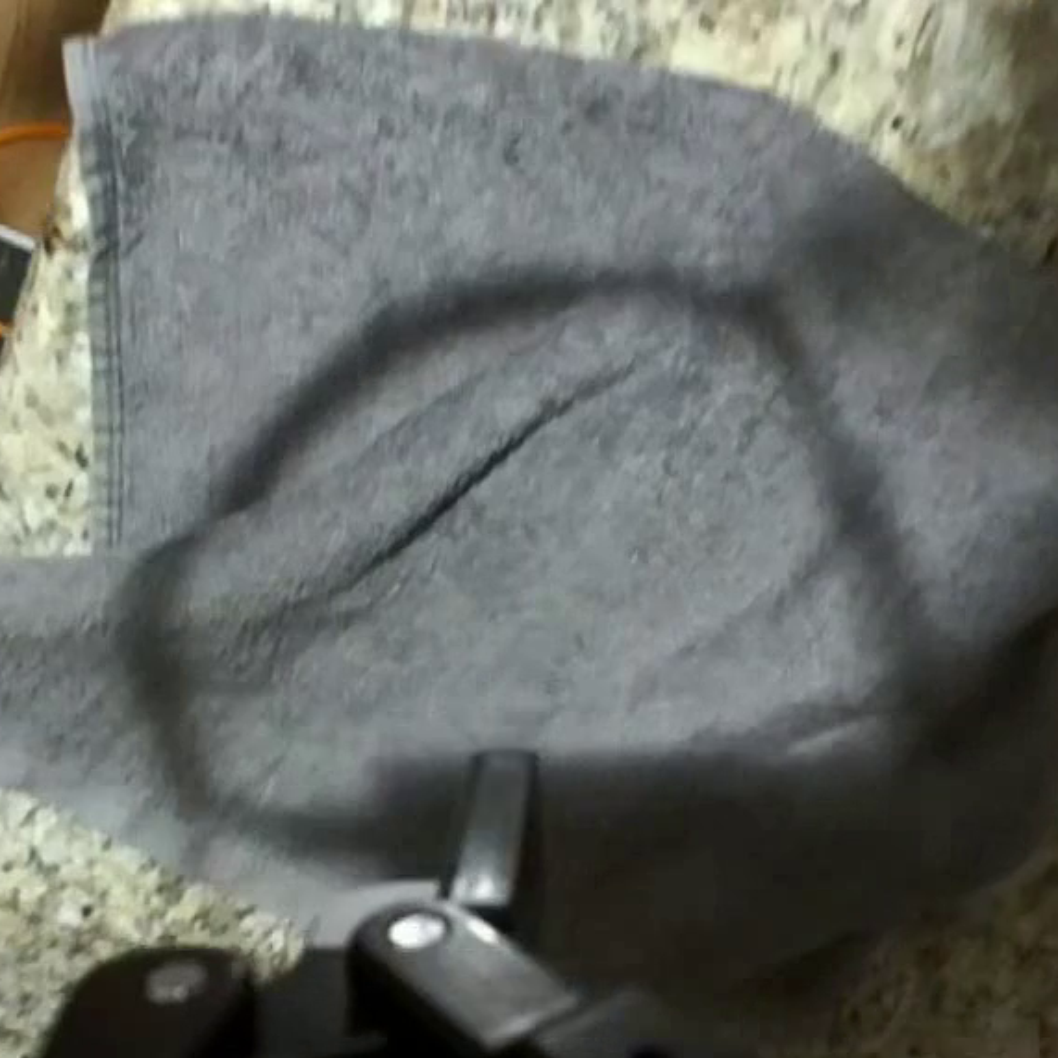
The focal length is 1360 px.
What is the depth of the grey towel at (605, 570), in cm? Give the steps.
True size ≈ 34.1 cm
Edges: (93, 290), (1044, 811)
Size in pixels = √((1044 − 93)² + (811 − 290)²) = 1084 px
Distance from the camera = focal length × true size / size in pixels = 1360 × 34.1 / 1084 = 42.8 cm
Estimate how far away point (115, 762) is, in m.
0.454
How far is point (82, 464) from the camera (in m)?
0.413
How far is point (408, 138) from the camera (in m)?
0.383
